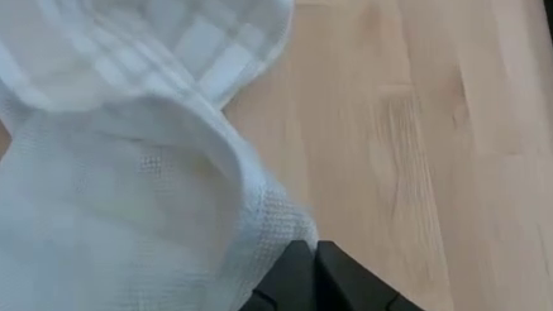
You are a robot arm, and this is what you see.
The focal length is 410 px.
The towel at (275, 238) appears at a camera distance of 118 mm.
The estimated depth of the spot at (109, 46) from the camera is 208 mm.
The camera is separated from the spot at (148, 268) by 172 mm.
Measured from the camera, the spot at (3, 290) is 174 mm away.
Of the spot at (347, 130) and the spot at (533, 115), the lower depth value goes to the spot at (347, 130).
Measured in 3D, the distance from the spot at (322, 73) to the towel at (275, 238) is 175 mm.
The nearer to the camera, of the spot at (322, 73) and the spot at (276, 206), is the spot at (276, 206).
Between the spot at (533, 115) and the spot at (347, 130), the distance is 179 mm.
